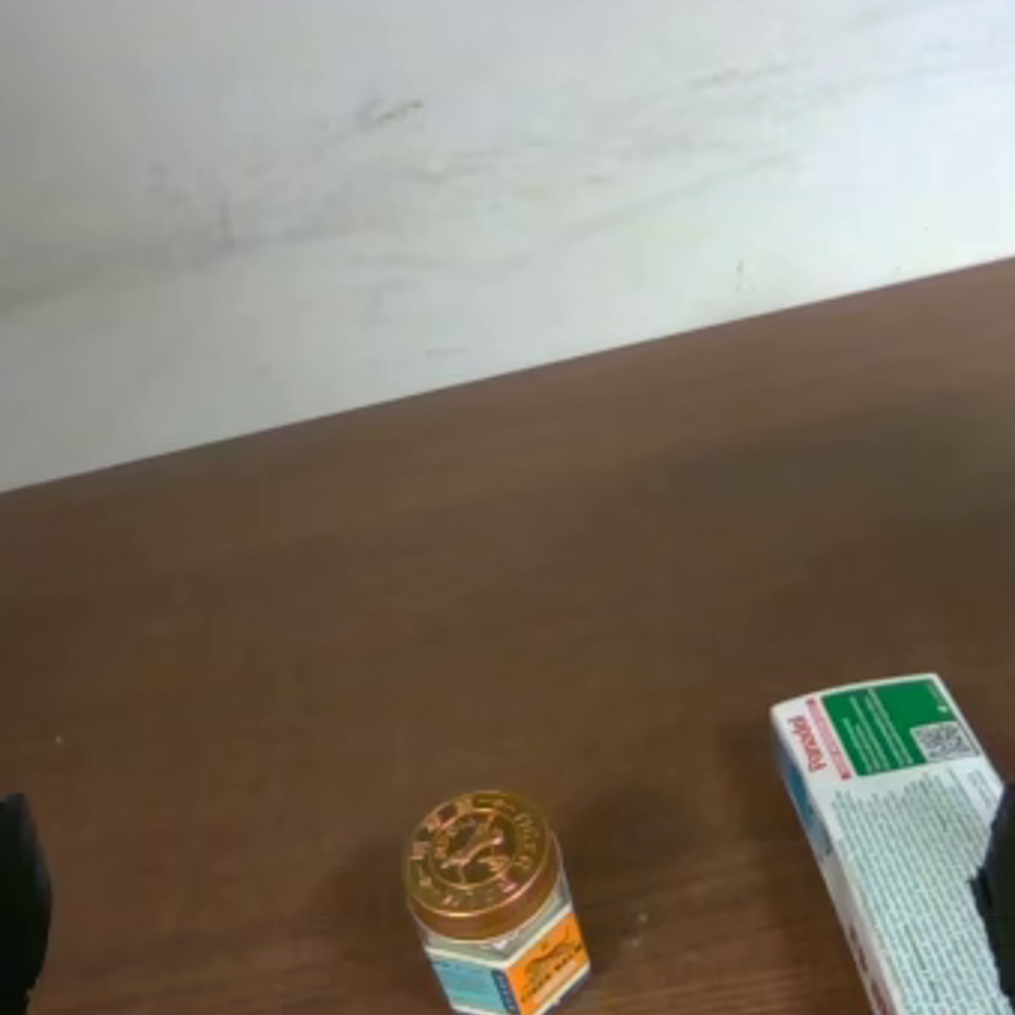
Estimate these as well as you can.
- the gold lid located at (483, 854) camera range: 24cm
- the box located at (890, 776) z-depth: 26cm
- the box located at (890, 776) / the gold lid located at (483, 854) distance: 11cm
- the gold lid located at (483, 854) grasp width: 4cm
